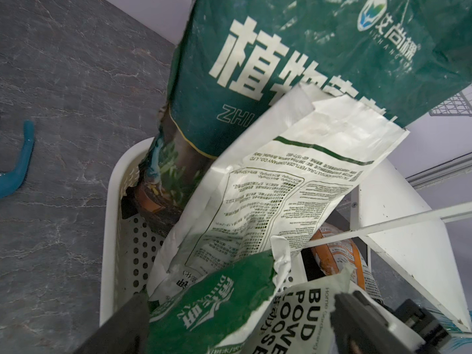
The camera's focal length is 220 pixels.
To be level with the white basket at (110, 224), the gripper must still advance 0.101 m.
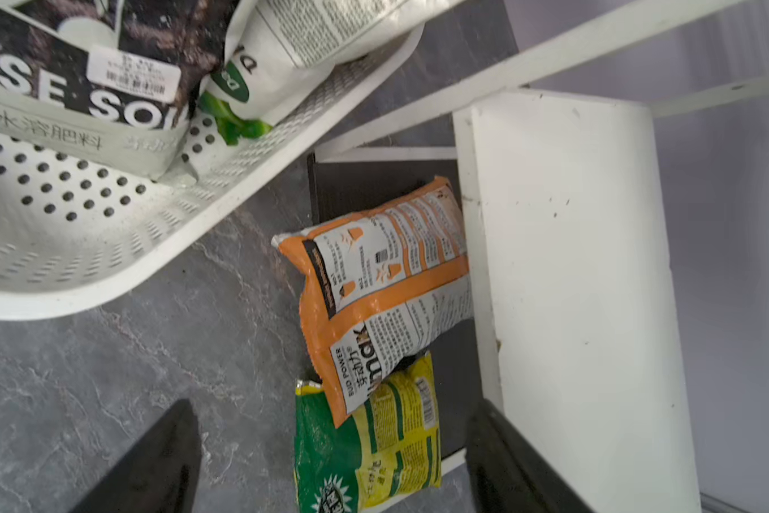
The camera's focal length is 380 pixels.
To be level with the orange fertilizer bag at (376, 288), the gripper must still advance 0.169 m.
